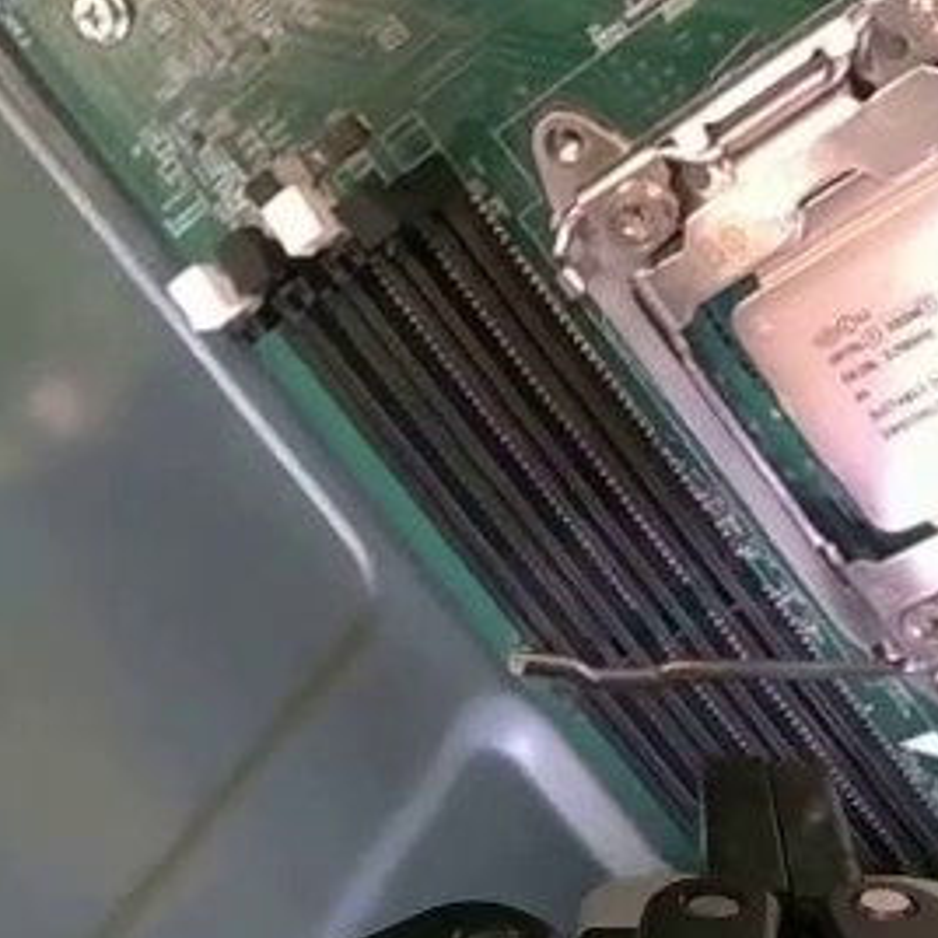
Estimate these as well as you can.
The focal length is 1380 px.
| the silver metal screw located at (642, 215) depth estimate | 18 centimetres |
